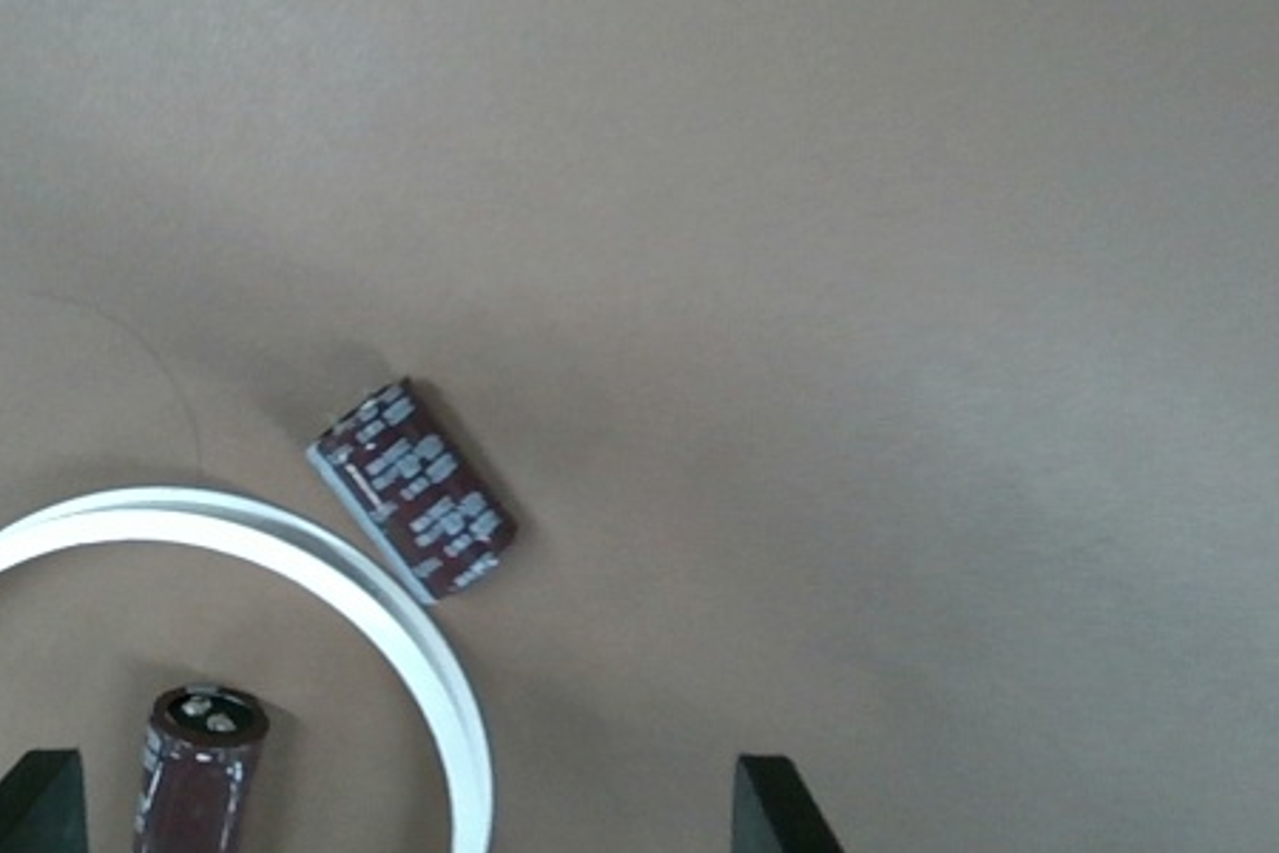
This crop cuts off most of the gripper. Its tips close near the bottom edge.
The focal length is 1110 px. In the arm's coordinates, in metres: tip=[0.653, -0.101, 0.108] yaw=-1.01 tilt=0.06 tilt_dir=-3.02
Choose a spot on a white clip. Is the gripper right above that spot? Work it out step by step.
White clip: at (262, 553)
Where the gripper would land: (444, 611)
Offset right in the image ≈ -0.042 m
Offset up in the image ≈ 0.014 m
Image right, in the arm's axes = (cos(yaw), sin(yaw)) = (cos(-1.01), sin(-1.01)) = (0.532, -0.847)
Image up, in the arm's axes = (-sin(yaw), cos(yaw)) = (0.847, 0.532)
Move = offset right · image right + offset up · image up = -0.042 · (0.532, -0.847) + 0.014 · (0.847, 0.532) = (-0.010, 0.043) m
New position = tip + move = (0.653, -0.101) + (-0.010, 0.043) = (0.643, -0.058) m
Distance to move = √((-0.010)² + 0.043²) = 0.044 m
Lined up (within 0.02 m)? 0.044 ≥ 0.02, so no
